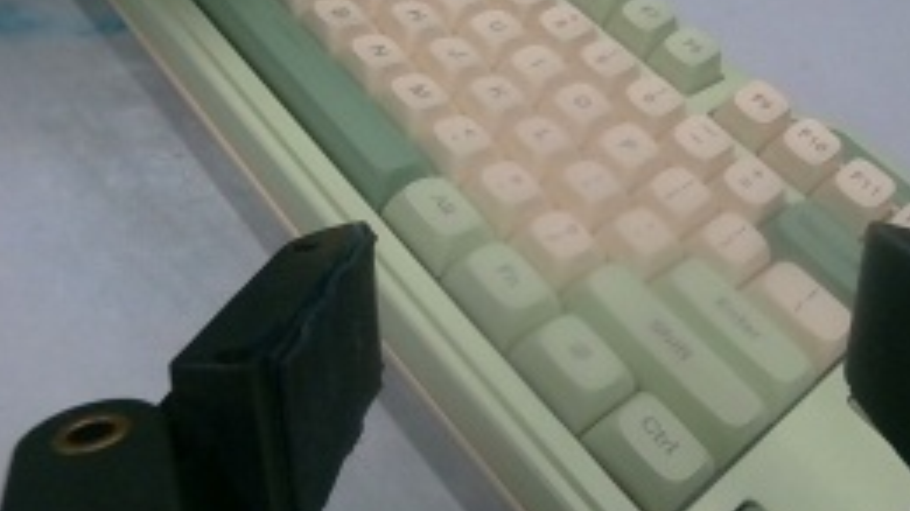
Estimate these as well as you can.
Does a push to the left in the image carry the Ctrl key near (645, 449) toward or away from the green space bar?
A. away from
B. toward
B
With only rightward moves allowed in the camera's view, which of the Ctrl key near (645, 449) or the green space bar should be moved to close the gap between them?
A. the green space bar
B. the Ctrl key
A
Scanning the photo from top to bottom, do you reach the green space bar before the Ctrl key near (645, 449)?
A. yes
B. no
A
